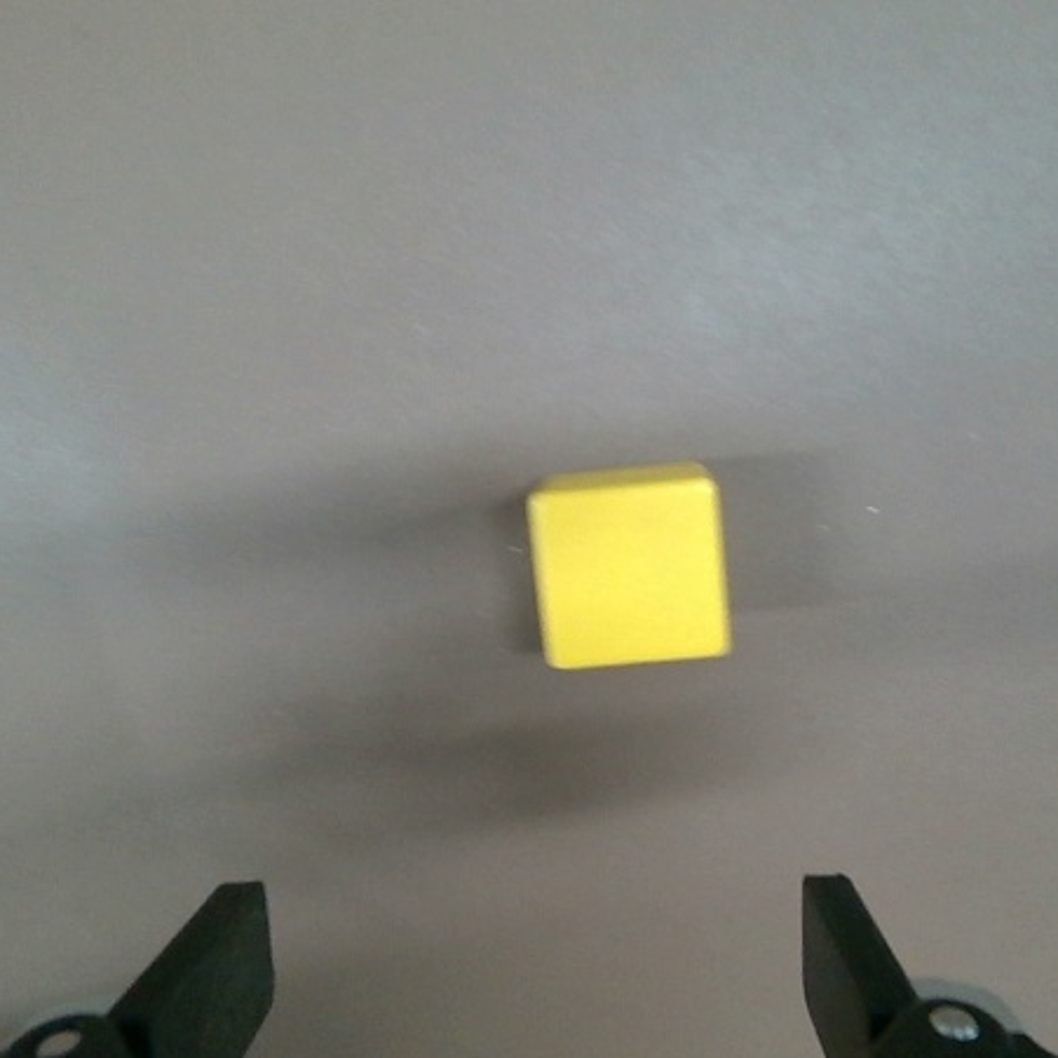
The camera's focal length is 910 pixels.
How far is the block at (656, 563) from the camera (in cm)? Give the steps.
Real size ≈ 5.4 cm
Edge pixels: (536, 574), (723, 557)
Size in the image = √((723 − 536)² + (574 − 557)²) = 188 px
Depth = focal length × real size ÷ size in the image = 910 × 5.4 ÷ 188 = 26.1 cm
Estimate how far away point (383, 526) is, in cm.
29.8
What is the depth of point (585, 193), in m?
0.275
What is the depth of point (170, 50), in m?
0.271
